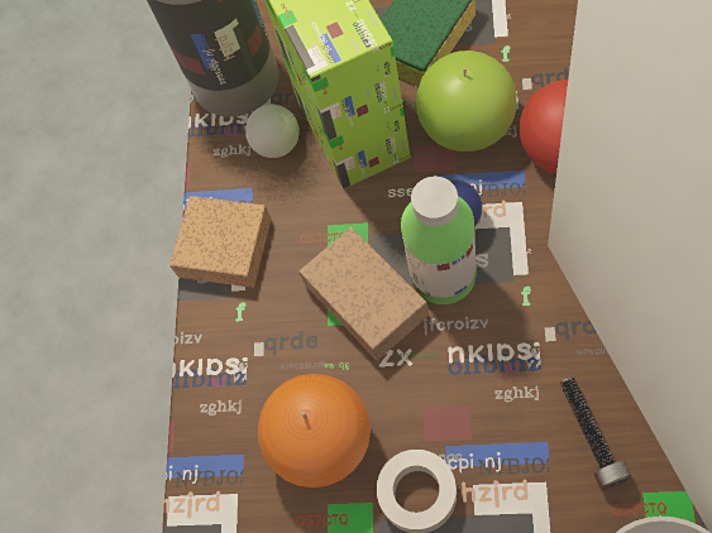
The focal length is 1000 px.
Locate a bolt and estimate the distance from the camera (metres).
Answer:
[595, 438], 0.687 metres

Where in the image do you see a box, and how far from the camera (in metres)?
(364,293), 0.735 metres

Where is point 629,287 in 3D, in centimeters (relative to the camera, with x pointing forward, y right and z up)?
(61.1, 16.7, -1.3)

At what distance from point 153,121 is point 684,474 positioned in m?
1.204

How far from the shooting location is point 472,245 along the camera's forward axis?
0.692m

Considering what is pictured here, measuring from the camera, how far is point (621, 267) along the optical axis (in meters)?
0.608

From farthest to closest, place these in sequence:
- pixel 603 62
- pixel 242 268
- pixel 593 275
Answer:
pixel 242 268, pixel 593 275, pixel 603 62

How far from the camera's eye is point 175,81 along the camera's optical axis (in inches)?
66.66

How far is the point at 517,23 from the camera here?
2.775ft

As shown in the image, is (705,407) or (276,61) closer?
(705,407)

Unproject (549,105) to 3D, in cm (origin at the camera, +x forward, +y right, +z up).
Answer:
(73.7, 14.3, 11.9)

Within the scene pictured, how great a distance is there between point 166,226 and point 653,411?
1.051 metres

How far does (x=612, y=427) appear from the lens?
703 millimetres

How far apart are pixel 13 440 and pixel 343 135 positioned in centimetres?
95.6

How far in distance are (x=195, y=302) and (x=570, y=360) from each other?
0.289 m

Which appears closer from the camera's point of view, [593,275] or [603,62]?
[603,62]

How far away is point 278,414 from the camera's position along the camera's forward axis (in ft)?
2.189

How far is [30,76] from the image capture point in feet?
5.690

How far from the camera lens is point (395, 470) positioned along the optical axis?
69.2 centimetres
